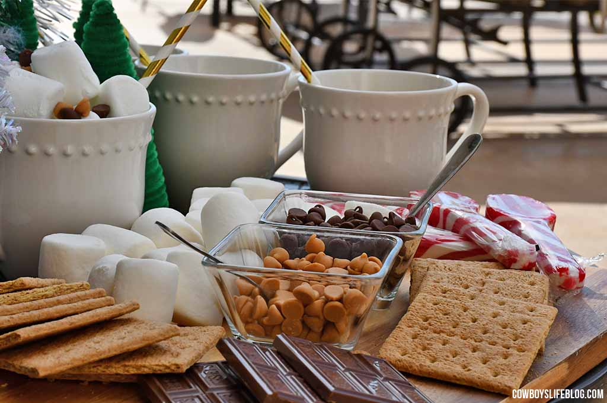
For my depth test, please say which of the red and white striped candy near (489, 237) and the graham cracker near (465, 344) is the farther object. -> the red and white striped candy
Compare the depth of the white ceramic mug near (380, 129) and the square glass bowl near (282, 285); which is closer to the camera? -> the square glass bowl
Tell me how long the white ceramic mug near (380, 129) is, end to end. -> 10.8 centimeters
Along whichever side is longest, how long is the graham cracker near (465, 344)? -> 6.7 centimeters
